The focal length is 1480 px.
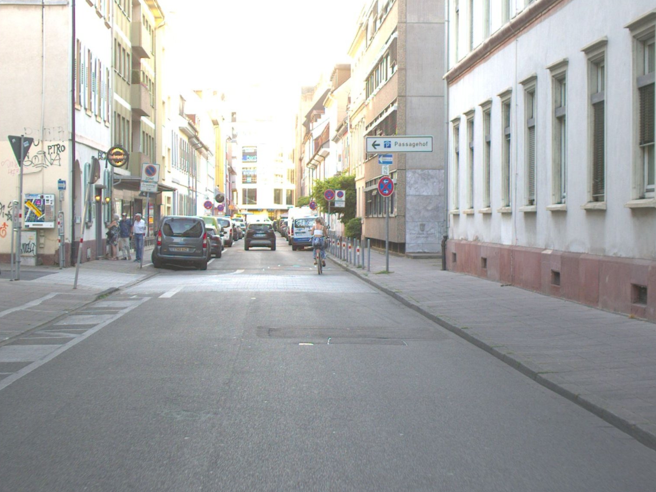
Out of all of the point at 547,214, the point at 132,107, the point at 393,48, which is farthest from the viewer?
the point at 393,48

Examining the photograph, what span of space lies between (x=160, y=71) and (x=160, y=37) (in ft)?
18.0

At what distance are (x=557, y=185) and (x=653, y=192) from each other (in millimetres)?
7150

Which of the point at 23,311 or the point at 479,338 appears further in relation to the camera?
the point at 23,311

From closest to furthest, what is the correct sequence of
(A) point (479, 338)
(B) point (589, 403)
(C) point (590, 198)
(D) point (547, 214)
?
(B) point (589, 403), (A) point (479, 338), (C) point (590, 198), (D) point (547, 214)

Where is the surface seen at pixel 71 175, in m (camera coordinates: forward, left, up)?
(45.32, 7.88, 2.14)

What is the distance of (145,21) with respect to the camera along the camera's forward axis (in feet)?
231

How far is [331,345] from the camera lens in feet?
63.0

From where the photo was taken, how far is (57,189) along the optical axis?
4532 centimetres

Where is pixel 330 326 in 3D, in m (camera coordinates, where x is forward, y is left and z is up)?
(22.24, -0.04, -1.21)

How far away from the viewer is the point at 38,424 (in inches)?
449

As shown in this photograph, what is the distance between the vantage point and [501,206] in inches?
1465

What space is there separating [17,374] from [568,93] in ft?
50.5

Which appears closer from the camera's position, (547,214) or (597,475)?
(597,475)

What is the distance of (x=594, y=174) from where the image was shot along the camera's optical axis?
25.5 m

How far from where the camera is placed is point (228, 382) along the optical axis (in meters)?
14.4

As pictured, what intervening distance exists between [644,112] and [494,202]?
15.6m

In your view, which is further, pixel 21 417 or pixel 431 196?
pixel 431 196

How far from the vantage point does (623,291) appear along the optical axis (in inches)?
911

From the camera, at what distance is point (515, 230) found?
113ft

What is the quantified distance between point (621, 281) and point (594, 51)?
14.1 ft

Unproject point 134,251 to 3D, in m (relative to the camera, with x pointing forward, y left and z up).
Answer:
(54.60, 7.18, -0.21)

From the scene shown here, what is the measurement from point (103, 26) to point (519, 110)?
20660 millimetres
